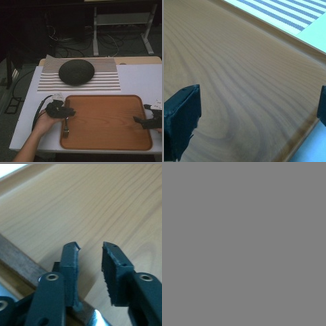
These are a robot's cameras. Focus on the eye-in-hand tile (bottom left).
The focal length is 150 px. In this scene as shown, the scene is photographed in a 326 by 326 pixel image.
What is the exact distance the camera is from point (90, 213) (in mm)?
147

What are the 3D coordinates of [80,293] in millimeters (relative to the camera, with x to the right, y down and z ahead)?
(-1, 36, 109)

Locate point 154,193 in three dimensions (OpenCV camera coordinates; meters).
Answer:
(0.095, -0.067, 0.191)

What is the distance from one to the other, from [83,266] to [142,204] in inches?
4.33

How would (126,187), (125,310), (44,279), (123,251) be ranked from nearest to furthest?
(44,279)
(125,310)
(123,251)
(126,187)

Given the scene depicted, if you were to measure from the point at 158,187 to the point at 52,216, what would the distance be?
156mm

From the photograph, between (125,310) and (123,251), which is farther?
(123,251)

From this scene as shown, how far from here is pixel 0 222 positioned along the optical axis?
0.12m

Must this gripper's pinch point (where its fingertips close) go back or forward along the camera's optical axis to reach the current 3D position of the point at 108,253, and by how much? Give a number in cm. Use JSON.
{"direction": "back", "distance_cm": 2.7}

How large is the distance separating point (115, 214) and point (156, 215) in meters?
0.05

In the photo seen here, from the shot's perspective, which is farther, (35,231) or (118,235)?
(118,235)

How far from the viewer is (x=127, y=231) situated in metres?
0.15

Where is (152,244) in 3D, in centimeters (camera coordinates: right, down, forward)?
(7.2, -0.1, 15.0)

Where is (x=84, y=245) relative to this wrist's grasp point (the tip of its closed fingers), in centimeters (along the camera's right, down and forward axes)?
(-0.4, -0.7, 1.5)

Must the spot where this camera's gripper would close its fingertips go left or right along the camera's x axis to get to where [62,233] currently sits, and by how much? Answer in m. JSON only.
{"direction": "left", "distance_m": 0.023}

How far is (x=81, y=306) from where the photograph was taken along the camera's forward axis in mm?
78

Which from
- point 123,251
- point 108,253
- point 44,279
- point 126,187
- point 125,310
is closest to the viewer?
point 44,279

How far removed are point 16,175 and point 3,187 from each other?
0.69 inches

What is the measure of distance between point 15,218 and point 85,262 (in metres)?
0.07

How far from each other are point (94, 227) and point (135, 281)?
0.08m

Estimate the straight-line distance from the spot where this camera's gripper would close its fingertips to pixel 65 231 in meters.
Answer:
0.03

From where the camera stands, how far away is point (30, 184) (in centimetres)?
14.4

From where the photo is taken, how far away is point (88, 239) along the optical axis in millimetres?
133

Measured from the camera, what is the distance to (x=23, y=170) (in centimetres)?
13.9

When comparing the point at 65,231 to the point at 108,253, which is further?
the point at 65,231

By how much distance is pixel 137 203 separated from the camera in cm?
17.3

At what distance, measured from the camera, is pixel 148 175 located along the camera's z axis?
20.8 cm
